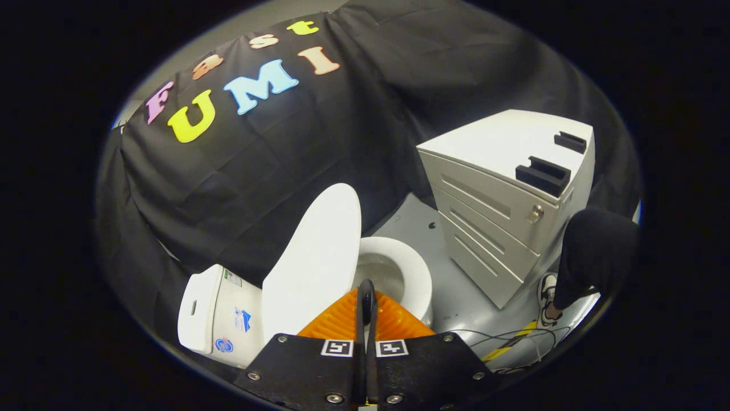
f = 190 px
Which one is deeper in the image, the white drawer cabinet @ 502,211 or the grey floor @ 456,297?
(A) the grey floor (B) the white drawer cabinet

(A) the grey floor

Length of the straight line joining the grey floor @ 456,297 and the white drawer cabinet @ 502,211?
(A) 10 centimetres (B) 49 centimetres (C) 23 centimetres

(B) 49 centimetres

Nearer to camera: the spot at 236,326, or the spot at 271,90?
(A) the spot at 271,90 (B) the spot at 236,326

(B) the spot at 236,326

